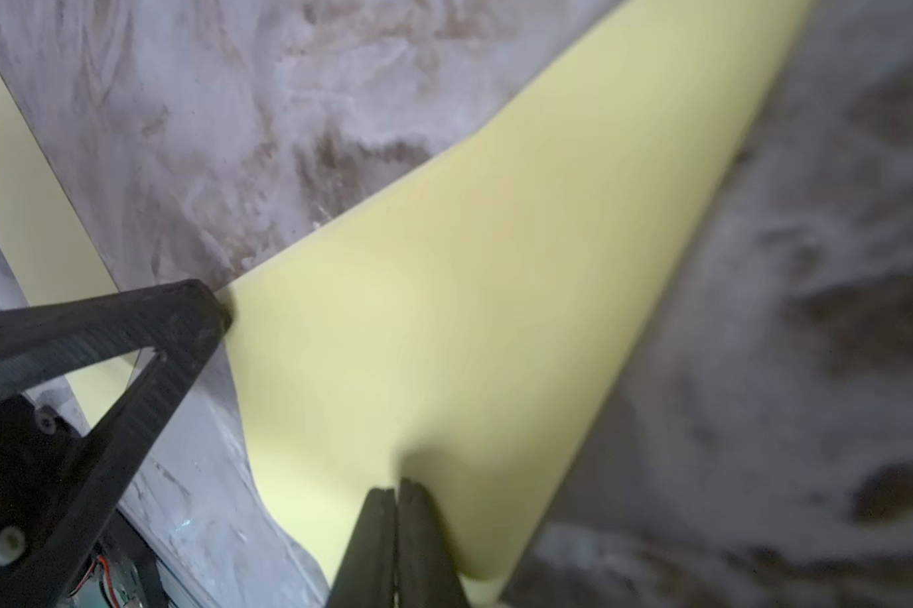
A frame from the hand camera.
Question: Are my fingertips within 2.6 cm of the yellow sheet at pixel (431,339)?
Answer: No

